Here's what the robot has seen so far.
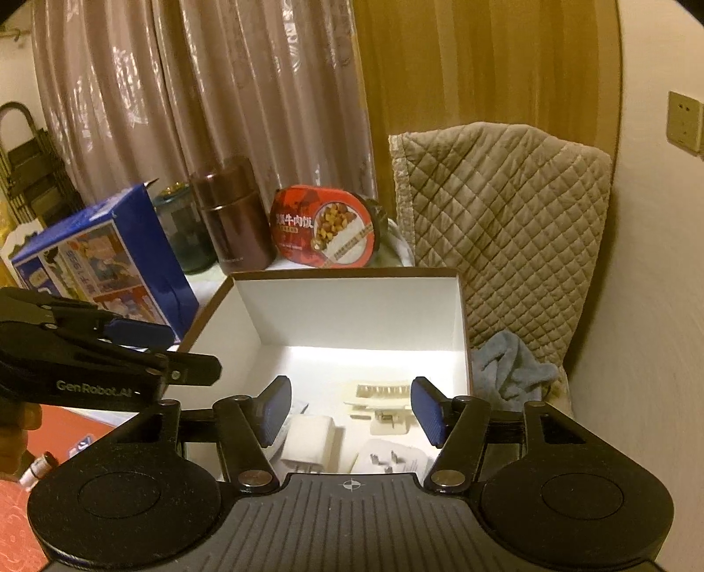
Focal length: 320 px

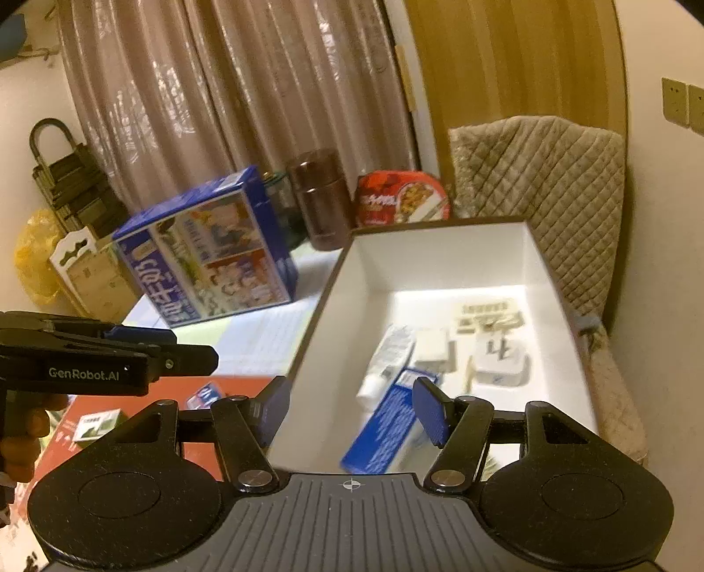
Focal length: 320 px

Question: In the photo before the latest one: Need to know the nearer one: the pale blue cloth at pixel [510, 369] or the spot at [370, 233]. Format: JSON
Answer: {"answer": "spot at [370, 233]"}

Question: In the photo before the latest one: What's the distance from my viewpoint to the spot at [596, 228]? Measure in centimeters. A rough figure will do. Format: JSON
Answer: {"answer_cm": 48}

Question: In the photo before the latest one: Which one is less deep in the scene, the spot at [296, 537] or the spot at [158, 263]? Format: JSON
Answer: {"answer": "spot at [296, 537]"}

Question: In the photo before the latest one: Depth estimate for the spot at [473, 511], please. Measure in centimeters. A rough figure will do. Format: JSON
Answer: {"answer_cm": 5}

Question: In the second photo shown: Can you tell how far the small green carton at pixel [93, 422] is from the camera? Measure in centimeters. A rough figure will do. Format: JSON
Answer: {"answer_cm": 39}

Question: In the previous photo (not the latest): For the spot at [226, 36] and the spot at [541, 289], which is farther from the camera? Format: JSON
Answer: {"answer": "spot at [226, 36]"}

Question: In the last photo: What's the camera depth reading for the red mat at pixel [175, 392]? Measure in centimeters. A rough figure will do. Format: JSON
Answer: {"answer_cm": 46}

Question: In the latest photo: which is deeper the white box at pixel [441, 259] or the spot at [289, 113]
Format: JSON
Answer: {"answer": "spot at [289, 113]"}

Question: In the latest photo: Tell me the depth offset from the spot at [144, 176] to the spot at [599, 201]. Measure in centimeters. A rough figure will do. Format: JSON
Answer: {"answer_cm": -100}

